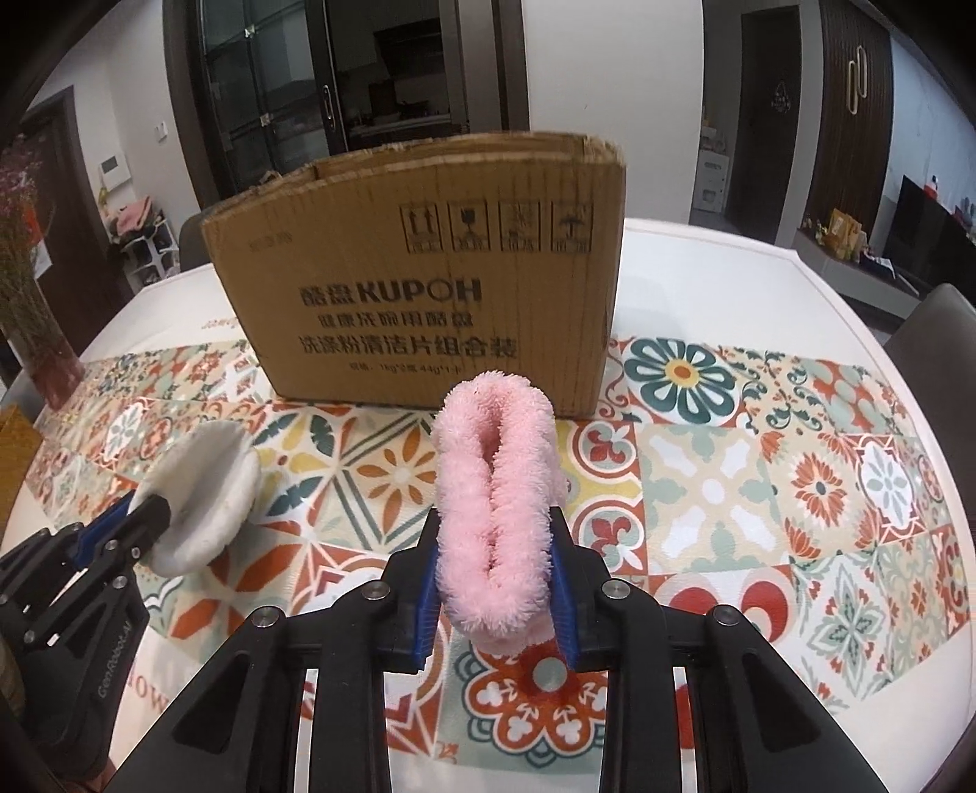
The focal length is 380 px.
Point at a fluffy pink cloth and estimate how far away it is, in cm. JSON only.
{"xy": [499, 477], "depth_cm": 10.8}
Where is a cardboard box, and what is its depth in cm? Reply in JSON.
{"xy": [391, 274], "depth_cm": 16.4}
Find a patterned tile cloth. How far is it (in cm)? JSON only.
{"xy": [774, 485], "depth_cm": 18.4}
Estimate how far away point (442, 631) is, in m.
0.153
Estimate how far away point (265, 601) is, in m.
0.161
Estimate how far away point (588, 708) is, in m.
0.123
